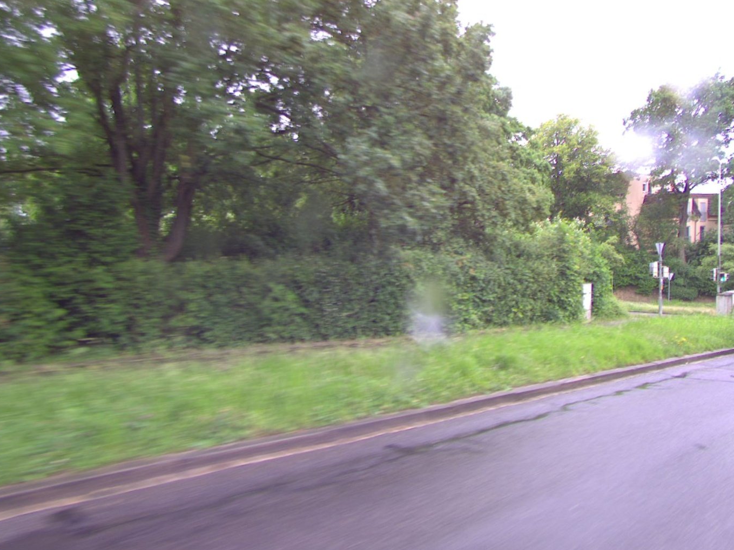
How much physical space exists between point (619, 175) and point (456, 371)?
57386mm

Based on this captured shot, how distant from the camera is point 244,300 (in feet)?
33.2

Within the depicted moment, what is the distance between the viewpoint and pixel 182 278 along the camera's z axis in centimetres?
922

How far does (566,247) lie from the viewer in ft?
64.2

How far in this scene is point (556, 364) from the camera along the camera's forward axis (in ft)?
28.5

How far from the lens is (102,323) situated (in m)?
8.40

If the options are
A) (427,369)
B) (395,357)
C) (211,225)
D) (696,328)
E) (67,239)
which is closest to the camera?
(427,369)

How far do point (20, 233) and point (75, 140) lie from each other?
3196 millimetres

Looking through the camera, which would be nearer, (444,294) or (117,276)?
(117,276)

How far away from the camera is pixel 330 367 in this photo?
6.90m

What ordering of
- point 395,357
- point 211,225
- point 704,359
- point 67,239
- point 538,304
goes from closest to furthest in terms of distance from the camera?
point 395,357 < point 67,239 < point 704,359 < point 211,225 < point 538,304

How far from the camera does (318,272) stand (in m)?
11.3

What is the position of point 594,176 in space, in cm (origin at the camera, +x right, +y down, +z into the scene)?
(2300, -958, 5471)

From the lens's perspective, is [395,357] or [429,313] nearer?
[395,357]

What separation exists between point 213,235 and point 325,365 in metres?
7.67

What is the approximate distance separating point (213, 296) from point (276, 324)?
4.54 ft

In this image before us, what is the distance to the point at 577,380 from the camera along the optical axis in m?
8.51

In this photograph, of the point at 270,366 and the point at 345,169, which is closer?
the point at 270,366

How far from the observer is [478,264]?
15.4 metres

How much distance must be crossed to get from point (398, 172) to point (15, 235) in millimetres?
6321

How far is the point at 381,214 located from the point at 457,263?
20.7 ft

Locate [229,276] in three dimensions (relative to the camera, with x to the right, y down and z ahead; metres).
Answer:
(-2.52, 0.03, 9.79)

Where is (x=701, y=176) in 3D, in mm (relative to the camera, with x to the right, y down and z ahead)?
(30598, -8653, 49775)
